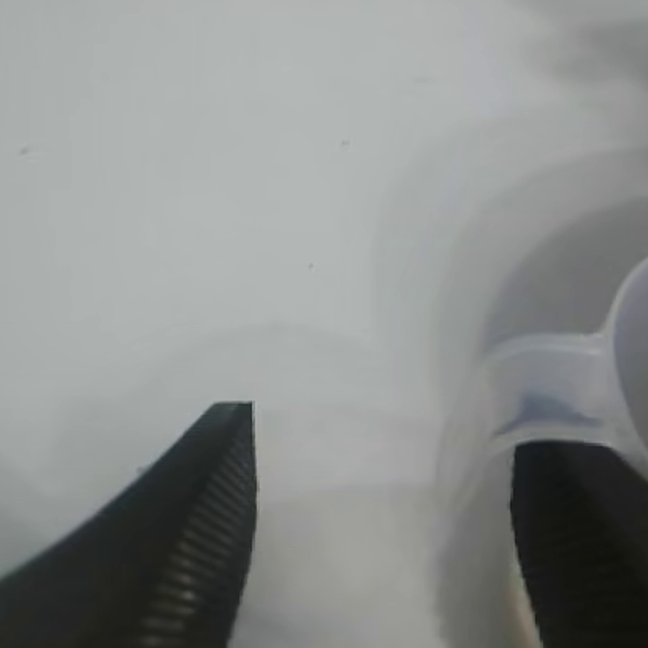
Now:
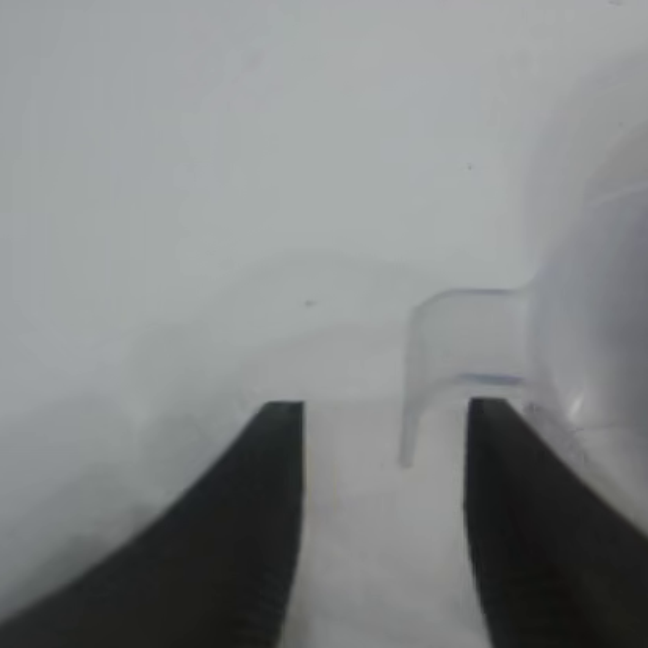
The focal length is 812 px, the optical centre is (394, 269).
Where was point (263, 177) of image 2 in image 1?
[81, 295]
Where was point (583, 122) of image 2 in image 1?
[429, 212]
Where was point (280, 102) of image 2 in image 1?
[87, 197]
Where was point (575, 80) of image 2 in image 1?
[411, 166]
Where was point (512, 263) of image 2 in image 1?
[392, 378]
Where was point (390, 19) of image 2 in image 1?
[201, 98]
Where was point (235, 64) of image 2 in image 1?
[20, 151]
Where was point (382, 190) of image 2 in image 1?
[231, 301]
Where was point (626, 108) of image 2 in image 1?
[467, 195]
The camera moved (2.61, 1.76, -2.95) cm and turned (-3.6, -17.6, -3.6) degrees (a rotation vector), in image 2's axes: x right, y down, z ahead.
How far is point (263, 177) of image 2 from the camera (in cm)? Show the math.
Match in image 1: (81, 295)
Lens distortion: small
With the camera's turn undone = (81, 295) rotated by (3.6, 17.6, 3.6) degrees = (345, 233)
Disparity in x = 345 − 263 = 82 px
Pixels from centre = 345 − 394 = -49 px
Depth = (focal length × move right − pixels from centre × move ahead) / disparity = (812 × 2.61 − (-49) × (-2.95)) / 82 = (2119.32 − 144.55) / 82 = 1974.77 / 82 = 24.1 cm
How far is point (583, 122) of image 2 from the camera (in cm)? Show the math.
Match in image 1: (429, 212)
Lens distortion: small
With the camera's turn undone = (429, 212) rotated by (3.6, 17.6, 3.6) degrees = (697, 165)
Disparity in x = 697 − 583 = 114 px
Pixels from centre = 697 − 394 = 303 px
Depth = (focal length × move right − pixels from centre × move ahead) / disparity = (812 × 2.61 − 303 × (-2.95)) / 114 = (2119.32 − (-893.85)) / 114 = 3013.17 / 114 = 26.4 cm
